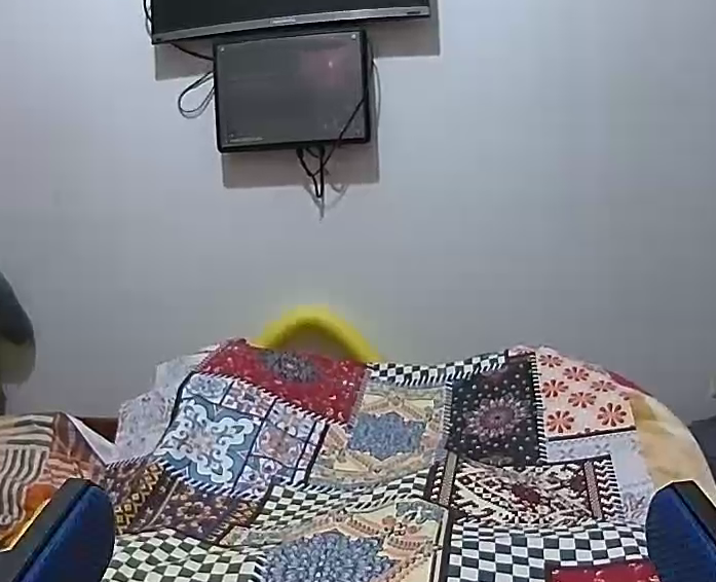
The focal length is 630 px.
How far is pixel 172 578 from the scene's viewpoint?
53.5cm

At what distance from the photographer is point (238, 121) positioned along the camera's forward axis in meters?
1.550

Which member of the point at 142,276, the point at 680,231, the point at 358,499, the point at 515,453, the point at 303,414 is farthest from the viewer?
the point at 142,276

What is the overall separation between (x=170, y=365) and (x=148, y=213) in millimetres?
816

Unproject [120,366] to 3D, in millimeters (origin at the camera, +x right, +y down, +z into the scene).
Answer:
(-713, 222, 1806)

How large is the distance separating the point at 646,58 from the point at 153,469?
4.956 ft

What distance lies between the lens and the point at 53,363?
182.4 cm

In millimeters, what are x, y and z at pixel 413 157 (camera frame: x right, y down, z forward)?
(141, -341, 1601)

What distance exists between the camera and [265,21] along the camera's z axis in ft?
4.879

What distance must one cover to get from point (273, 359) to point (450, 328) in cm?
76.1

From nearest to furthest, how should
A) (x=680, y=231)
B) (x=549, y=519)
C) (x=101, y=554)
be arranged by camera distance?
(x=101, y=554), (x=549, y=519), (x=680, y=231)

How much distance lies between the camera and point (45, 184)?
1.701 metres

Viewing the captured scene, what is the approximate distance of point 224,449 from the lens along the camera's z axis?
80.3 centimetres

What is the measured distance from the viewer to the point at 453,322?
1.691 metres

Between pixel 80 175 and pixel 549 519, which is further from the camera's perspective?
pixel 80 175

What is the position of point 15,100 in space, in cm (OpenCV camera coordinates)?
(-102.8, -57.8, 165.3)

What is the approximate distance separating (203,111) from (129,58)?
0.912 feet

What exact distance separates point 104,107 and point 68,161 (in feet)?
0.632

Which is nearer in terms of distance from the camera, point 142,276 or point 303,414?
point 303,414

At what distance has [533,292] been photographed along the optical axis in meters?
1.652

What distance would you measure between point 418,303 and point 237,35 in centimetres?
85.2

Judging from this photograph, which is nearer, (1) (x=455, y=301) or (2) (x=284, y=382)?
(2) (x=284, y=382)

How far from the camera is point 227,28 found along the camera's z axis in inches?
59.07
